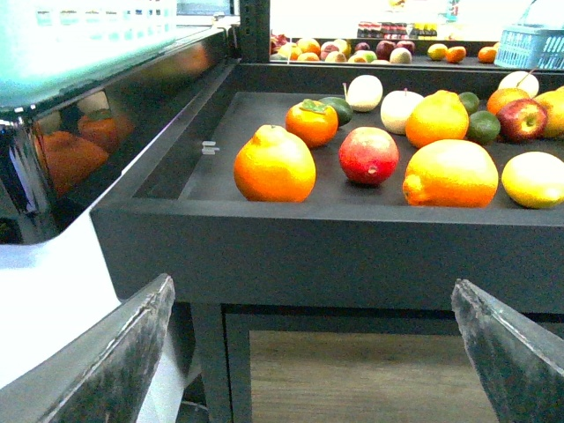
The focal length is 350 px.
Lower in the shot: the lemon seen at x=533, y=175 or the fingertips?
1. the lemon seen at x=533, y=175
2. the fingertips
2.
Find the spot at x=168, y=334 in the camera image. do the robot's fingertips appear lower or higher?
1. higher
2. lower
1.
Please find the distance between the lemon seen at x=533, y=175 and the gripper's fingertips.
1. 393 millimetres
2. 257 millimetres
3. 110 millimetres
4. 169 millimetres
1.
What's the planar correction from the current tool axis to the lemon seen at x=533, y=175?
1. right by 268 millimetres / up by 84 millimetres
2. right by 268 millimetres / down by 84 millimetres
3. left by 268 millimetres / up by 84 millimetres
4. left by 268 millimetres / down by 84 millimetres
2.
